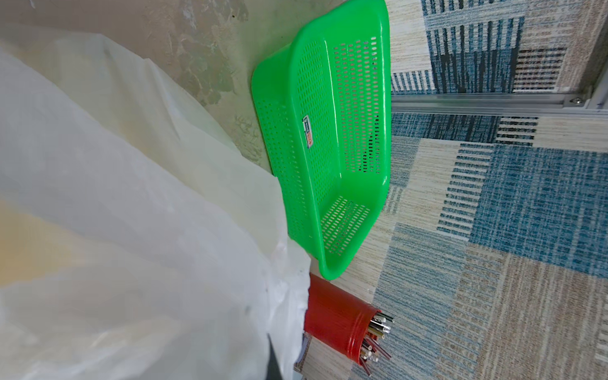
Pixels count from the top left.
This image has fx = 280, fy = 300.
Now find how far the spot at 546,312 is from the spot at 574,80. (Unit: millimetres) 403 millimetres
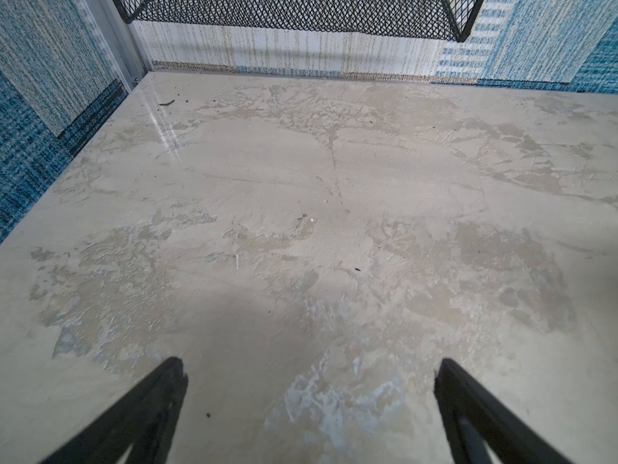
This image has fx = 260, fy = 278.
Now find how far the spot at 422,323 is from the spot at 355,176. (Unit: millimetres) 135 millimetres
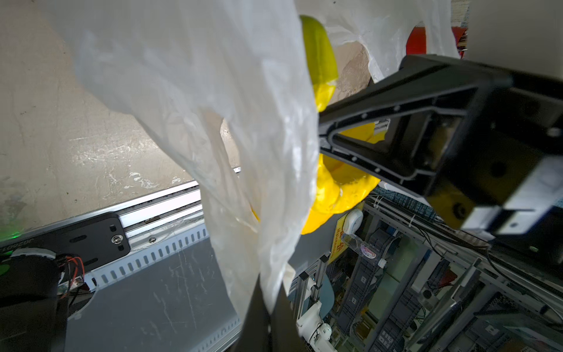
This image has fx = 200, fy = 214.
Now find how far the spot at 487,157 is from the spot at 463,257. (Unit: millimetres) 742 millimetres
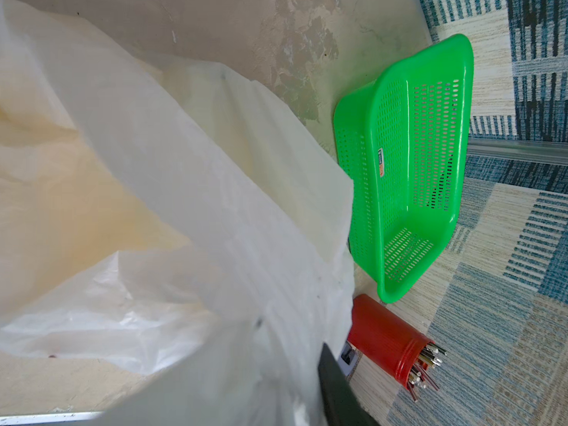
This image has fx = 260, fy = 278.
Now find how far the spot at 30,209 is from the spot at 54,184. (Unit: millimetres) 26 millimetres
